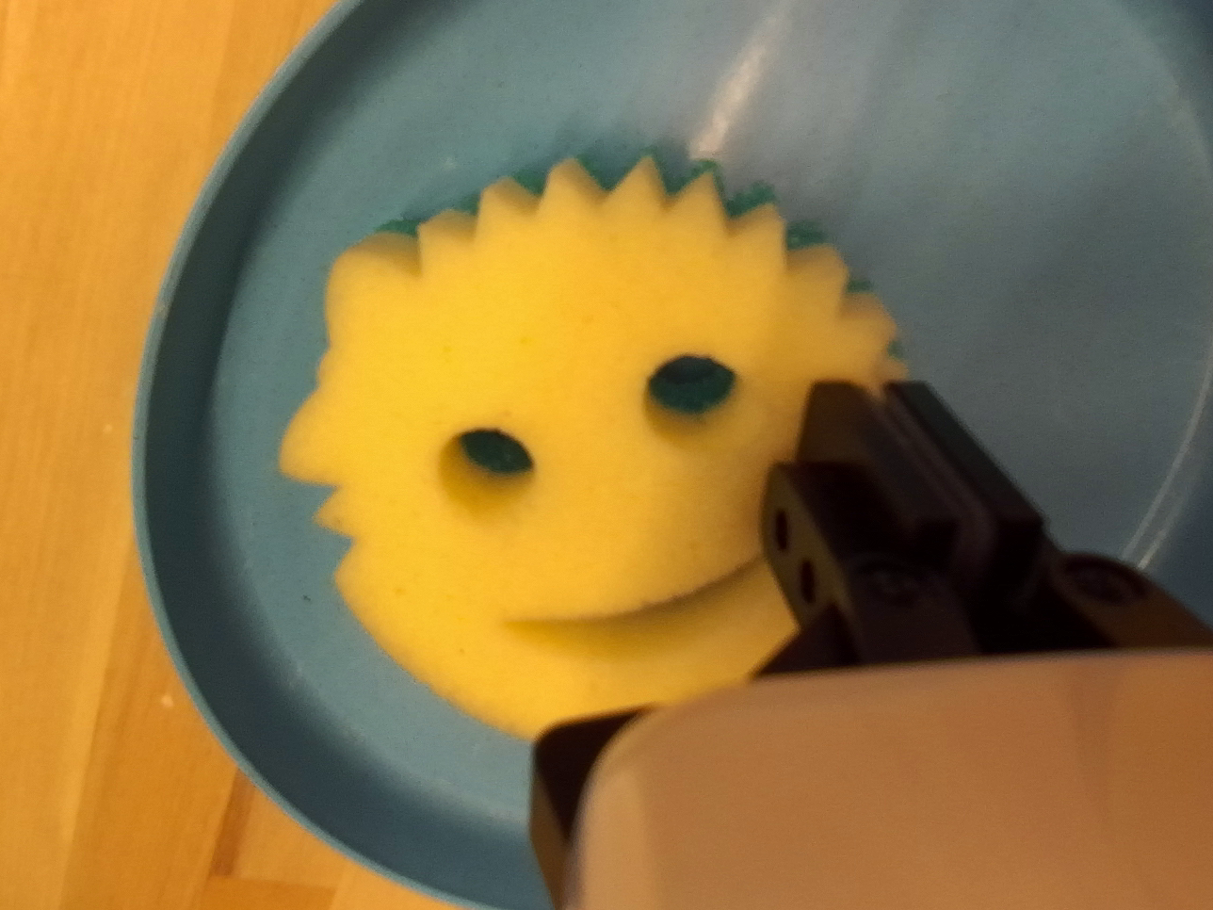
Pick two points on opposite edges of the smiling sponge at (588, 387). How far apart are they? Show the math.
Physical size ~ 9.4 cm
Opposite edges: (459, 709), (668, 191)
Size in the image = sqrt((668 - 459)**2 + (709 - 191)**2) = 559 px
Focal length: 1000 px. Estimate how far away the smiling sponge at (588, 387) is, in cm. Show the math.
Depth = focal length * physical size / size in the image = 1000 * 9.4 / 559 = 16.8 cm
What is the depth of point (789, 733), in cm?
7.5
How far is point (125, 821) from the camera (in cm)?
25.2
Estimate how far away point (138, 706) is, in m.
0.24
